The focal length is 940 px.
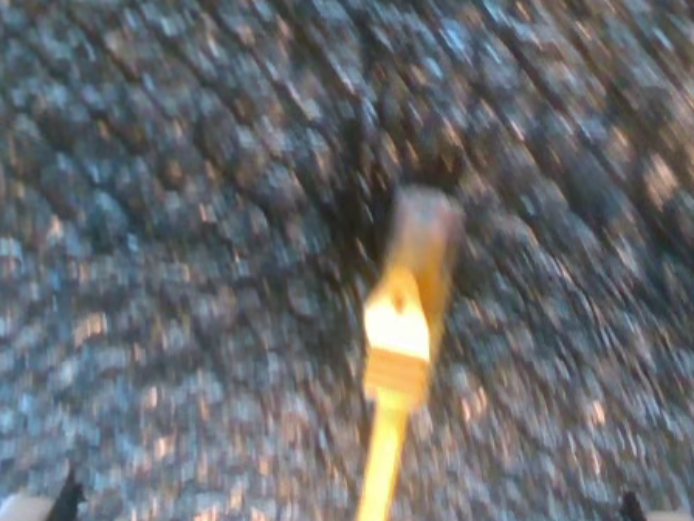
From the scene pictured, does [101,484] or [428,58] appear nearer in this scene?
[428,58]

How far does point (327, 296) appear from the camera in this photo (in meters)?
0.18

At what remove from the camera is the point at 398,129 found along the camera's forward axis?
0.542 feet

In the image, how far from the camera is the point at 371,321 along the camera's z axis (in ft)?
0.55

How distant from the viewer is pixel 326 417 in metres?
0.19

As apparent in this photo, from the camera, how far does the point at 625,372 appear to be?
0.18 m

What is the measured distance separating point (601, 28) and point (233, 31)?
0.203ft

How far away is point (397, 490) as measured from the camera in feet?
0.63

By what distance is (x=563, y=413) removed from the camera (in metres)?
0.19

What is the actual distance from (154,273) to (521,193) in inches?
2.69

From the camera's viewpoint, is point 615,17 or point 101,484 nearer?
point 615,17

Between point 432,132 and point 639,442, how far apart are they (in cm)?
7.8

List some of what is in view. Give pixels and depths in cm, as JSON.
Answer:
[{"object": "plug", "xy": [412, 248], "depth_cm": 17.0}]

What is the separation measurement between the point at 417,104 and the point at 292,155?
2.4cm

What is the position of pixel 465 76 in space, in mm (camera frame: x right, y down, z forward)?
(20, -31, 162)

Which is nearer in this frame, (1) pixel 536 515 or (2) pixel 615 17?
(2) pixel 615 17

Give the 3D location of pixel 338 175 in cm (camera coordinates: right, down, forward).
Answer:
(-0.2, -1.5, 16.8)

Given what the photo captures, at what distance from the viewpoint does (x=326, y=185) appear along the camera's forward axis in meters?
0.17
